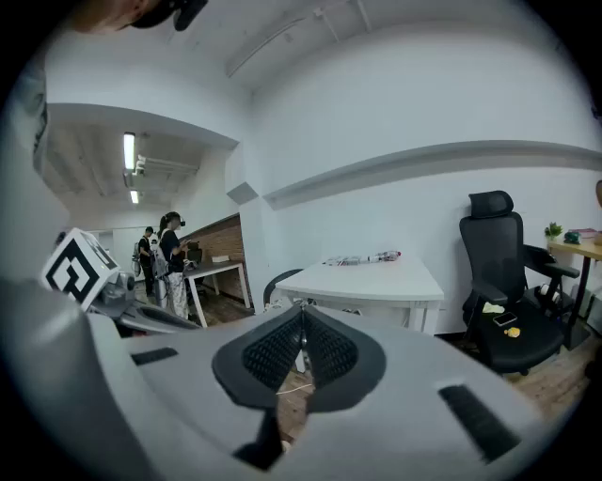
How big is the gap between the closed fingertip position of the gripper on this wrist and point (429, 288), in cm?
60.1

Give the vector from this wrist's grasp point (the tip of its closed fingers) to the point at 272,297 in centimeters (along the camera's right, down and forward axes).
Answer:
(-29.8, 57.1, 129.4)

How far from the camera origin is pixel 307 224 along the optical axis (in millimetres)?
1352

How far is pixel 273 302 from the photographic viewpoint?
4.361ft

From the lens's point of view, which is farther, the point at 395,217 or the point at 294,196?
the point at 294,196

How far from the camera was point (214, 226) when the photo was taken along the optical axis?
2510mm

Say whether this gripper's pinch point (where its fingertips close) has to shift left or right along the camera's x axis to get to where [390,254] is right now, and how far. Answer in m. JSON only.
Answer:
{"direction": "right", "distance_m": 0.637}

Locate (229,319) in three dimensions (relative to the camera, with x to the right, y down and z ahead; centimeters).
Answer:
(-97.6, 112.5, 165.7)

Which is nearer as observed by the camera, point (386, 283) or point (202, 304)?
point (386, 283)

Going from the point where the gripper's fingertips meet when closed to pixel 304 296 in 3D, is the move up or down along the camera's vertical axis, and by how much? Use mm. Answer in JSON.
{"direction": "down", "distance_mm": 254}

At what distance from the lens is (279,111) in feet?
4.013

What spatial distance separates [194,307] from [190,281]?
120.6 centimetres

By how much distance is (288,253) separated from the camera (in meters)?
1.511

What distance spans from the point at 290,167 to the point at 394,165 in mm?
871

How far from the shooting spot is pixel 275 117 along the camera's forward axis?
4.153ft

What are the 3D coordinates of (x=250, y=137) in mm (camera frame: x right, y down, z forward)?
(-590, -1167, 1395)

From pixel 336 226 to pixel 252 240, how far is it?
92.1 cm

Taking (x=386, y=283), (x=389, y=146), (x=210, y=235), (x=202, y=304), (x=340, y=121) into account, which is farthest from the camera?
(x=210, y=235)

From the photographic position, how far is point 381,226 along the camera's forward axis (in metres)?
0.991

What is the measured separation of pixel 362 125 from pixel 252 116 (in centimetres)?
149.0

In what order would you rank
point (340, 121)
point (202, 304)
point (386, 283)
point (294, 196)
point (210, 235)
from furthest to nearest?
1. point (210, 235)
2. point (202, 304)
3. point (294, 196)
4. point (340, 121)
5. point (386, 283)

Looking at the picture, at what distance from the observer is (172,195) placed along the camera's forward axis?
4.296m

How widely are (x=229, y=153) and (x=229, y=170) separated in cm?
23.8

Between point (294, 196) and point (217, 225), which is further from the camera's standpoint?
point (217, 225)

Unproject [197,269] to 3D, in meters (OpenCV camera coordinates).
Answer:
(-1.486, 0.448, 1.727)

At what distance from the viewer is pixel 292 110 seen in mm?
1142

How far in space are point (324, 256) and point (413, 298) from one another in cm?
88.3
